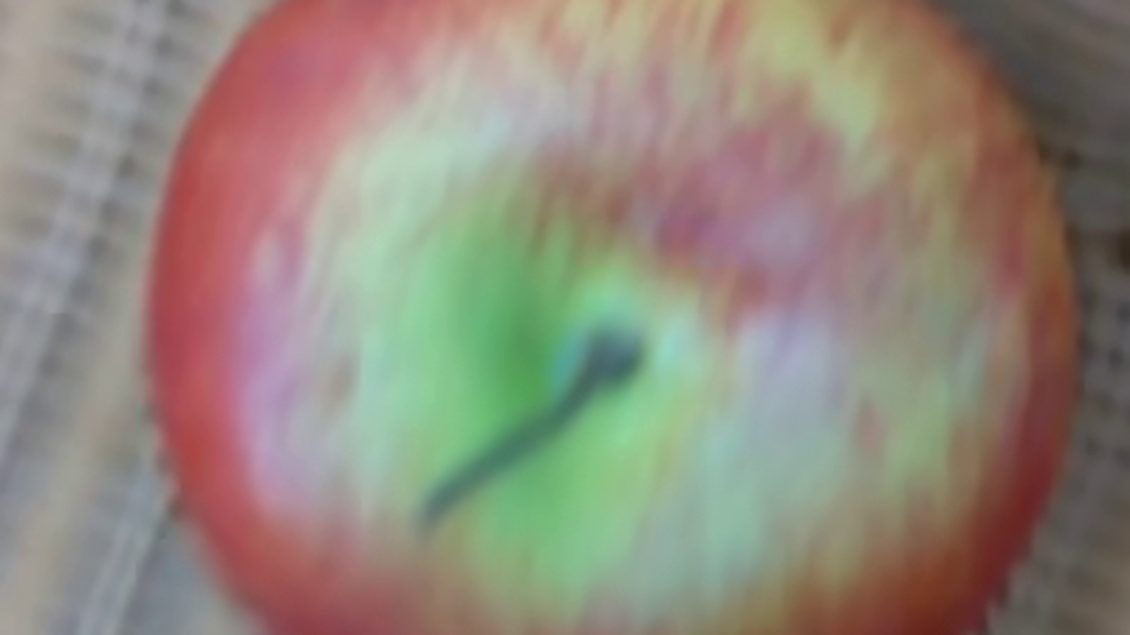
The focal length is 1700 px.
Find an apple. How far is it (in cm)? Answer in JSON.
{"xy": [614, 294], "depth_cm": 12.3}
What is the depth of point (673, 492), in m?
0.124
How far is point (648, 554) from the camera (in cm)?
12.6
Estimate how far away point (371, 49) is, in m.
0.123
